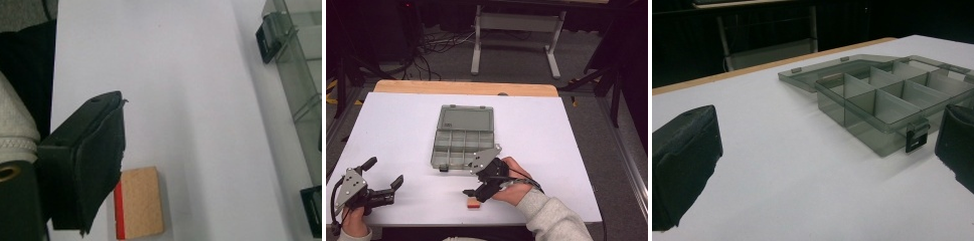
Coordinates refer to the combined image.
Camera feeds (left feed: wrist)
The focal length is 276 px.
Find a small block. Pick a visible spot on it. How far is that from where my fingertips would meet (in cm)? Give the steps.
Where the fingertips would meet: pixel (220, 105), depth ~ 11.2 cm
Small block: pixel (140, 202), depth ~ 14.6 cm
Ahead = object depth - fingertip depth = 14.6 - 11.2 = 3.4 cm
Right of the fingertips ~ -4.0 cm
Down from the fingertips ~ 5.4 cm
Distance = sqrt(ahead**2 + right**2 + down**2) = sqrt(3.4**2 + (-4.0)**2 + 5.4**2) = 7.5 cm
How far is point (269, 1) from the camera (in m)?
0.20
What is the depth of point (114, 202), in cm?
14.7
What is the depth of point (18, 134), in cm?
19.7
